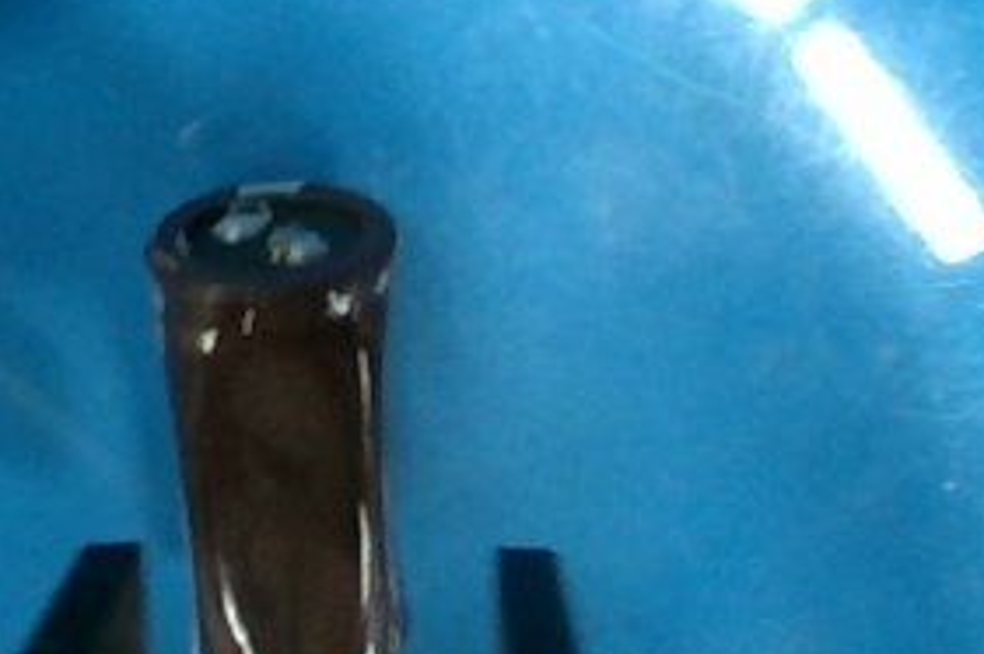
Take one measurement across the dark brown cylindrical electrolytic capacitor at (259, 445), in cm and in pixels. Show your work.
Actual span ≈ 2.2 cm
Endpoints: (180, 447), (379, 443)
Apparent span = √((379 − 180)² + (447 − 443)²) = 199 px
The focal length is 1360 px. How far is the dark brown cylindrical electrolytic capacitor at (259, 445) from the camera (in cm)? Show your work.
Distance = focal length × actual span / apparent span = 1360 × 2.2 / 199 = 15.0 cm
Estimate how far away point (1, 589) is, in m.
0.19
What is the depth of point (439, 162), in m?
0.17
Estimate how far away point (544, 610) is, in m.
0.14
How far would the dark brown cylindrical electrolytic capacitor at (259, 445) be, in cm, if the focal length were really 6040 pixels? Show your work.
Distance = focal length × actual span / apparent span = 6040 × 2.2 / 199 = 66.8 cm
